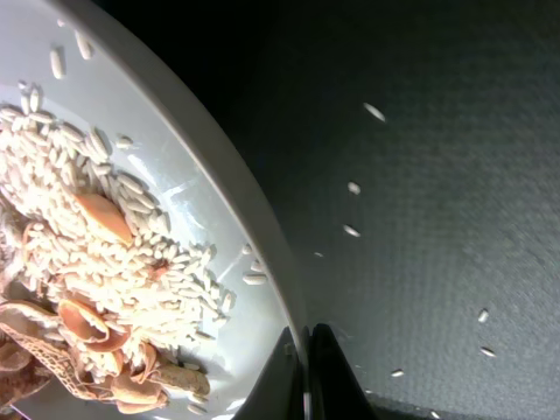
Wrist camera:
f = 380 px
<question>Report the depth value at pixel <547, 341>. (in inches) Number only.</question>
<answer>6.2</answer>
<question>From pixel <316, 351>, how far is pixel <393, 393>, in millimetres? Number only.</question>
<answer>177</answer>
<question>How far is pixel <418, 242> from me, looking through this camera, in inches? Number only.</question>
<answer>6.0</answer>
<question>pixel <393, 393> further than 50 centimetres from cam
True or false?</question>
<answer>False</answer>
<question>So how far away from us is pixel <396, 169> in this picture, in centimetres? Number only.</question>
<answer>13.9</answer>
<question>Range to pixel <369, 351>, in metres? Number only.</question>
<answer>0.206</answer>
